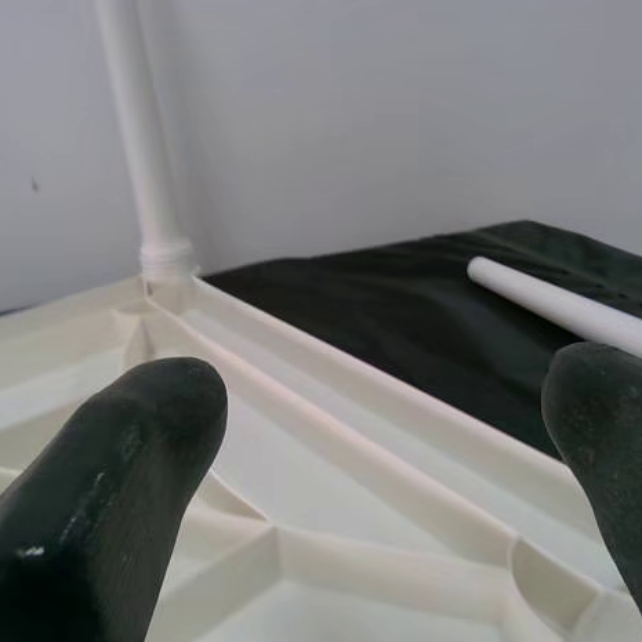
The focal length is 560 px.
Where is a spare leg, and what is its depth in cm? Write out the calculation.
Position in the image: (580, 314)
Edge pixels: (574, 333), (587, 298)
Size in pixels = √((587 − 574)² + (333 − 298)²) = 37 px
Physical size ≈ 3.0 cm
Depth = focal length × physical size / size in pixels = 560 × 3.0 / 37 = 45.4 cm
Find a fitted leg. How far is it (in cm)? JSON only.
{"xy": [144, 138], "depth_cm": 47.2}
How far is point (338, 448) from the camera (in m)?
0.31
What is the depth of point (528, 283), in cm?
49.8
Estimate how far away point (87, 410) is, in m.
0.07
